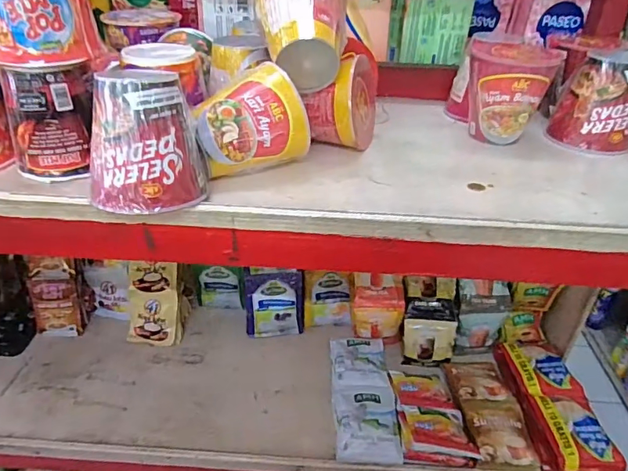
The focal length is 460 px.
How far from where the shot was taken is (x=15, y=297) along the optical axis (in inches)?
34.46

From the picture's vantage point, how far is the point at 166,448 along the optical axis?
0.65 meters

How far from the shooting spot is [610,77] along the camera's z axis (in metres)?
0.55

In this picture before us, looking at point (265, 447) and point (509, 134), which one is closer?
point (509, 134)

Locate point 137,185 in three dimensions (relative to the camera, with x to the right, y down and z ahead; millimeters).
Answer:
(-147, -41, 383)

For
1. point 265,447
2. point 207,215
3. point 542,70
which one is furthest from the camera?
point 265,447

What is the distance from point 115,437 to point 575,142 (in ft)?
2.45

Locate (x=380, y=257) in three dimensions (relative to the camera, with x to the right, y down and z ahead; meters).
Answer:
(0.065, 0.022, 0.445)

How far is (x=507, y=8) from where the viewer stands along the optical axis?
2.536 ft

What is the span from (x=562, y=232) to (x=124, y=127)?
39.0 cm

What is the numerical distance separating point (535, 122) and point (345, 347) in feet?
1.47

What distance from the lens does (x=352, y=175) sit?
1.638 feet

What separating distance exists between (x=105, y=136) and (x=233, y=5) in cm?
43.3

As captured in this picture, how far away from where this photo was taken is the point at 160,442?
2.163 feet

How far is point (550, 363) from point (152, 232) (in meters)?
0.65

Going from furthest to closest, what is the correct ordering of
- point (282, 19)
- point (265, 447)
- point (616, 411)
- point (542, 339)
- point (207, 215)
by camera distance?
point (616, 411) > point (542, 339) > point (265, 447) > point (282, 19) > point (207, 215)

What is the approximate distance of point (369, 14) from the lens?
2.337 ft

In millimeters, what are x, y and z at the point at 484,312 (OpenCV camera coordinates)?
(283, 128, 766)

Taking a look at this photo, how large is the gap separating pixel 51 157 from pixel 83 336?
475 millimetres

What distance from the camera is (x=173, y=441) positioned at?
65.9 centimetres

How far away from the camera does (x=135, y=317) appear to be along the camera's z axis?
2.604 ft

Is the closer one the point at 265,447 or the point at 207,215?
the point at 207,215
